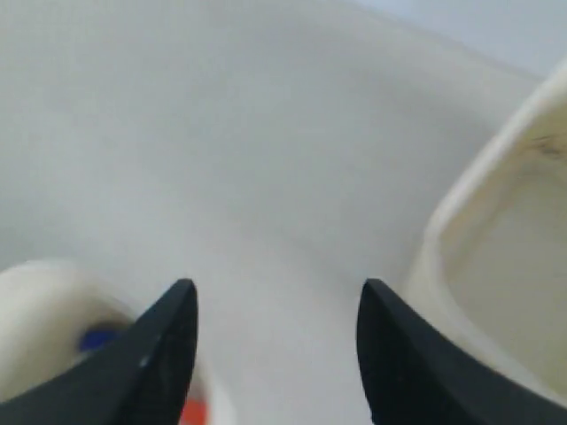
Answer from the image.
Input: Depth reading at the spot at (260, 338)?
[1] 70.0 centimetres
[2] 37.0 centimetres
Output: [2] 37.0 centimetres
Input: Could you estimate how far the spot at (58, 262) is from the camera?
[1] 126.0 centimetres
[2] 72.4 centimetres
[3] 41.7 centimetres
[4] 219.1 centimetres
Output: [3] 41.7 centimetres
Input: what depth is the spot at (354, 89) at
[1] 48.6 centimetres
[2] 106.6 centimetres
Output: [1] 48.6 centimetres
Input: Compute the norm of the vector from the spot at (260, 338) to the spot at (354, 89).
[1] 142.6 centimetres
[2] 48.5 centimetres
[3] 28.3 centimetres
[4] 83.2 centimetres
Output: [3] 28.3 centimetres
